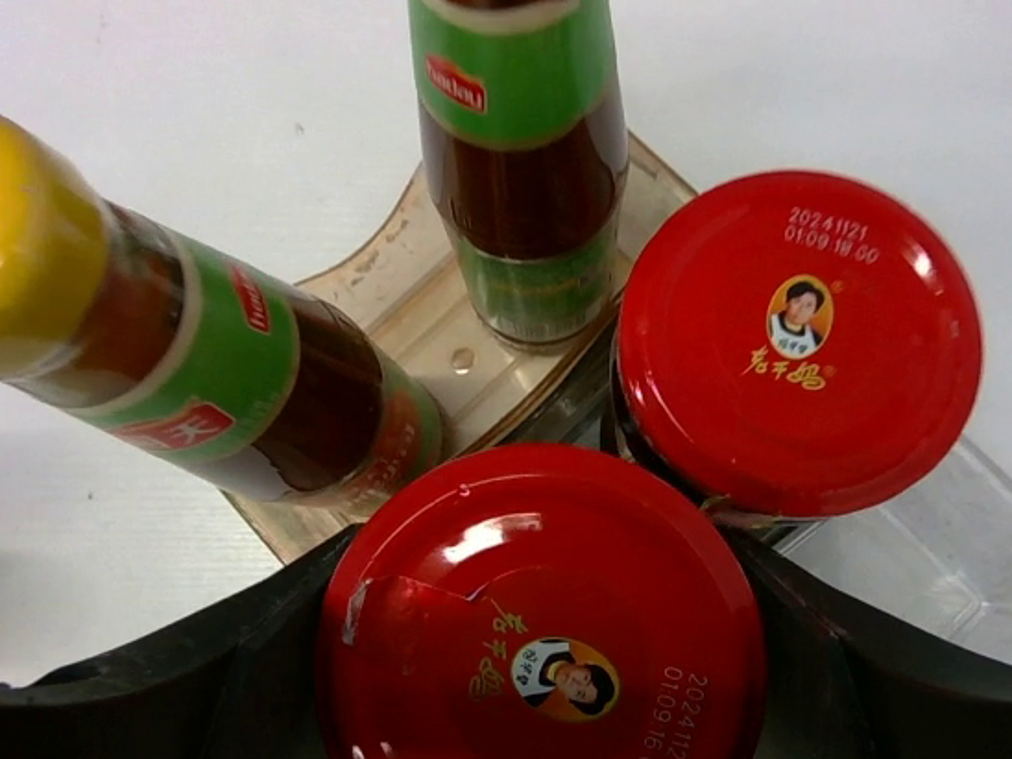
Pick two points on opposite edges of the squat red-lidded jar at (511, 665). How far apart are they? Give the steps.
Actual size ≈ 6.2 cm
Endpoints: (318, 665), (763, 665)
Size in pixels = 763 - 318 = 445 px
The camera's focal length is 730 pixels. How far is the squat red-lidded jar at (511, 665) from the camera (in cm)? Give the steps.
Distance from the camera = focal length * actual size / size in pixels = 730 * 6.2 / 445 = 10.2 cm
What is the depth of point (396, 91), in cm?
29.7
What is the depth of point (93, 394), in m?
0.11
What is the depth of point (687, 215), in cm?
13.3
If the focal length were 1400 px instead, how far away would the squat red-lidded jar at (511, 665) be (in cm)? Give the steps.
Distance from the camera = focal length * actual size / size in pixels = 1400 * 6.2 / 445 = 19.5 cm
